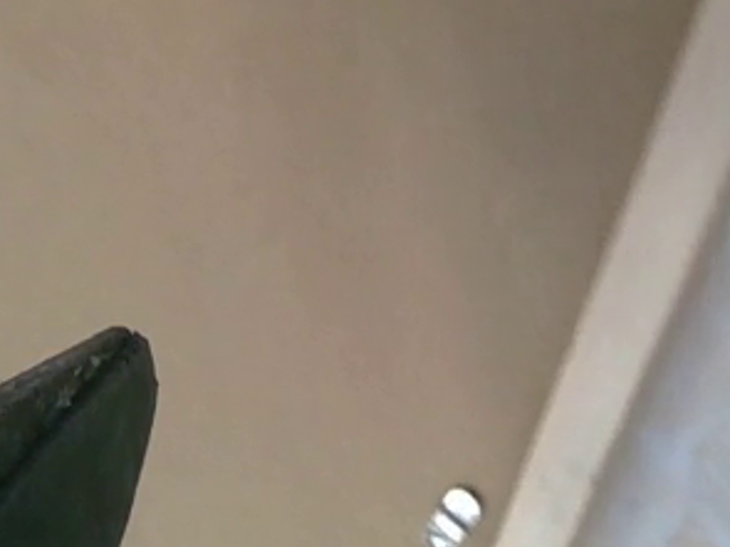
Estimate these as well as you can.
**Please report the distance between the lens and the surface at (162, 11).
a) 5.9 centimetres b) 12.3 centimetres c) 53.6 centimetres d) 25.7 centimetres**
d

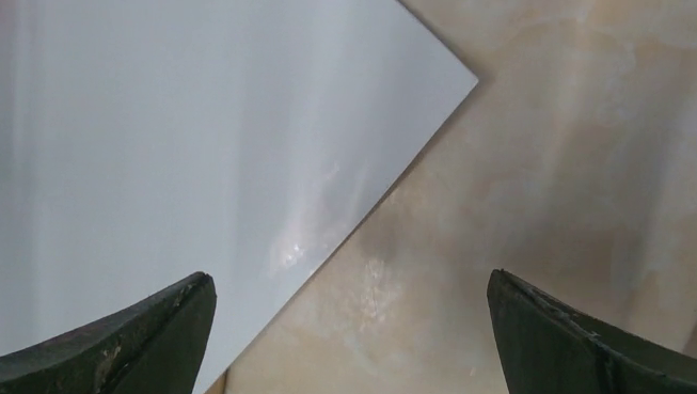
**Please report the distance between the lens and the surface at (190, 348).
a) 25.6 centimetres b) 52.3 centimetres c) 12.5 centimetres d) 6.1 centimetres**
c

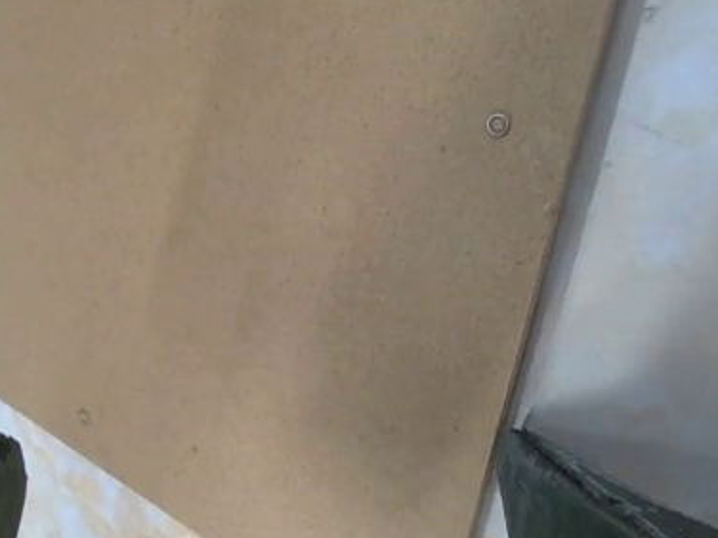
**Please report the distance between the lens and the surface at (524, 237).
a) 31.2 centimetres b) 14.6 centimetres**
b

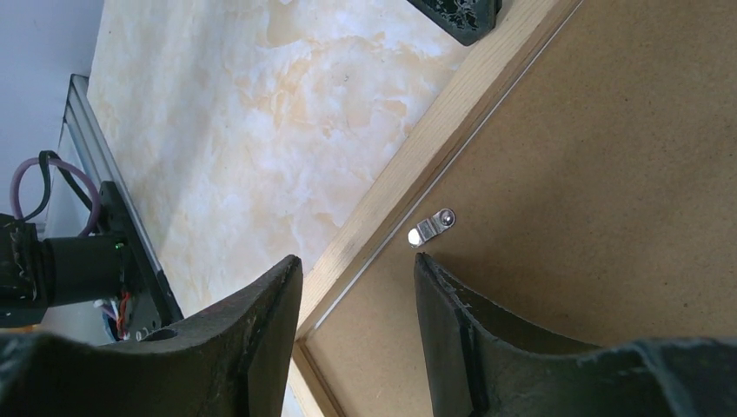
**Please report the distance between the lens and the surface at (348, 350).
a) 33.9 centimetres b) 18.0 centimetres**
b

